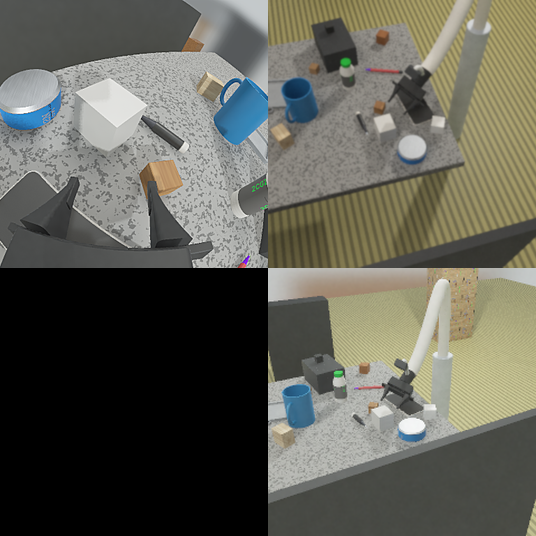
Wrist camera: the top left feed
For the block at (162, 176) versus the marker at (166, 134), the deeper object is the marker.
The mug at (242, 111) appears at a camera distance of 8.7 inches.
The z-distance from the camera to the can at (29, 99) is 5.2 inches.
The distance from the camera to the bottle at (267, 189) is 4.8 inches.
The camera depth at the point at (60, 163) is 5.6 inches.
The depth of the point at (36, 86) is 5.8 inches.
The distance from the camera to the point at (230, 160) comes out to 9.0 inches.
